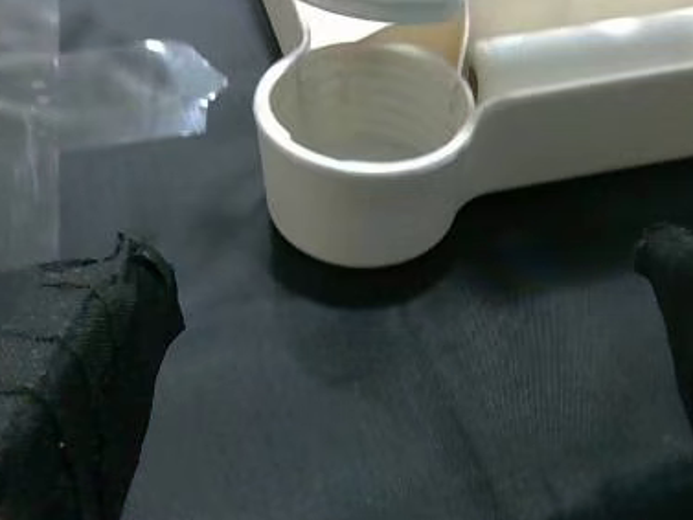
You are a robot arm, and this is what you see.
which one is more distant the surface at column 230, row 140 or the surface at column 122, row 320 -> The surface at column 230, row 140 is farther.
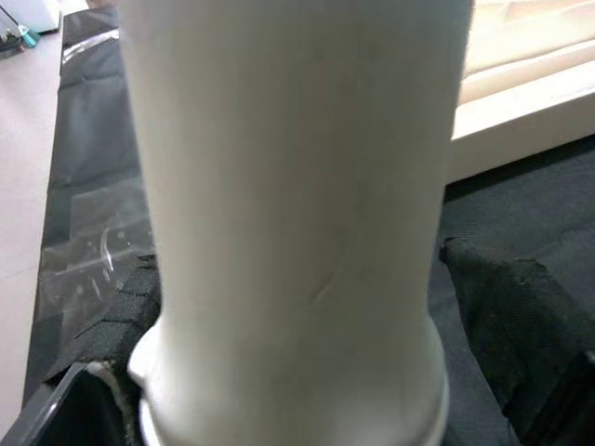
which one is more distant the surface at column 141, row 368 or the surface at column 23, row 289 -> The surface at column 23, row 289 is farther.
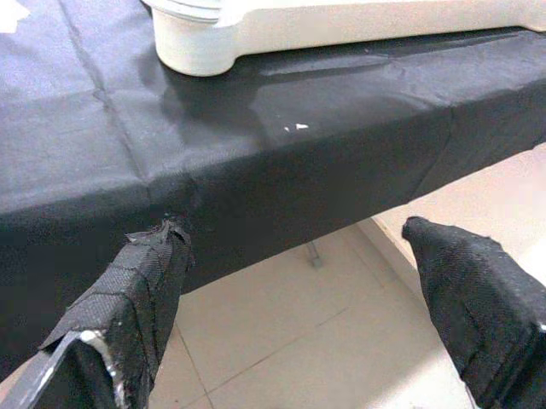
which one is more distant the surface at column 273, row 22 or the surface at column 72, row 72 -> The surface at column 273, row 22 is farther.
